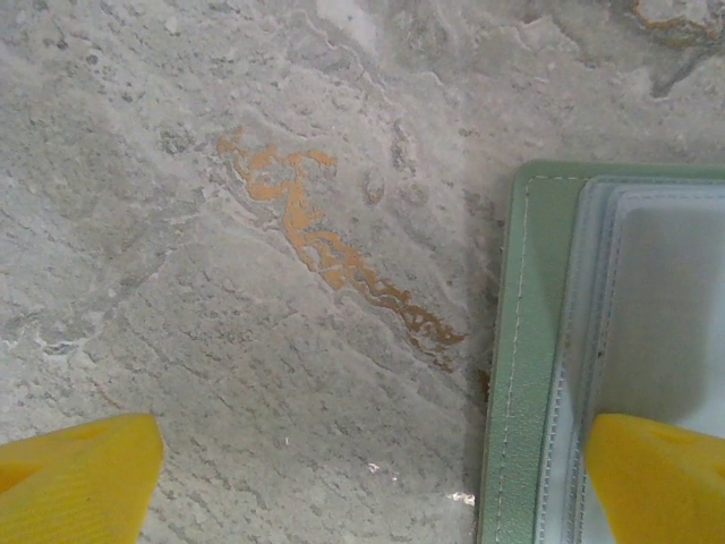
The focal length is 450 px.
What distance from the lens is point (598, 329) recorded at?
0.299 ft

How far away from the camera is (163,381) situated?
4.27 inches

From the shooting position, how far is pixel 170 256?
10.6 centimetres

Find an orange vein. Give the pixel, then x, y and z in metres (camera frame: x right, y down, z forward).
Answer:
(340, 265), at (-0.006, -0.002, 0.102)

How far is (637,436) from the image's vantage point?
0.078m

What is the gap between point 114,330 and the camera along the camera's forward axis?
10.9 centimetres

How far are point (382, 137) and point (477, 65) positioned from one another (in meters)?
0.025

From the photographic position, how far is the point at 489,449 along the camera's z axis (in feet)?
0.326

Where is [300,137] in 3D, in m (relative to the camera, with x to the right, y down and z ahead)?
(-0.015, -0.030, 0.100)

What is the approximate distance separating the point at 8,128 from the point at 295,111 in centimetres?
7.1

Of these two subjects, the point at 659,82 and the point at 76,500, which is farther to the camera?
the point at 659,82

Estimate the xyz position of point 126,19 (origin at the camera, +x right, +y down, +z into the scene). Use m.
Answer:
(-0.056, -0.059, 0.102)

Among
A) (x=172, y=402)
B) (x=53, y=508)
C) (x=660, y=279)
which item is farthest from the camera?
(x=172, y=402)

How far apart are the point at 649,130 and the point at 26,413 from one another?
0.163m

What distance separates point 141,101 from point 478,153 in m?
0.079

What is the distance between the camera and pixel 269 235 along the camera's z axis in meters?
0.103

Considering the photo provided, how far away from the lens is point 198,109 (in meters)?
0.102

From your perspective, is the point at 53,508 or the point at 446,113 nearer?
the point at 53,508
